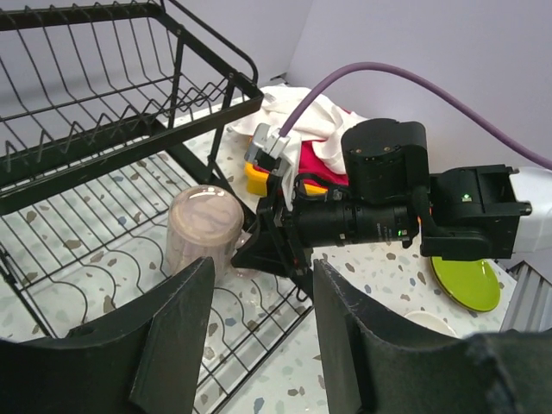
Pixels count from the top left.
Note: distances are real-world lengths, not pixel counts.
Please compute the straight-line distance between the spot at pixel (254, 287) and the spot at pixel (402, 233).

10.1 inches

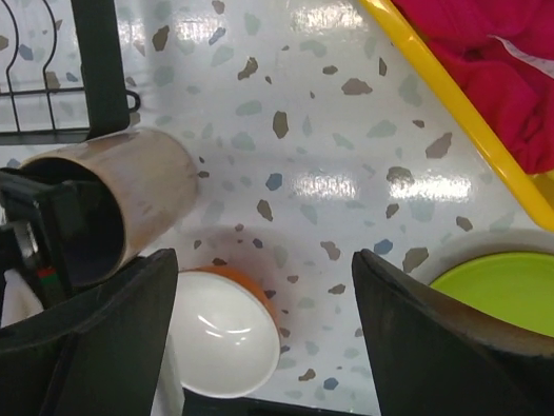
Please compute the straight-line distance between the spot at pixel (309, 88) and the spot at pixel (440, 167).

4.4 inches

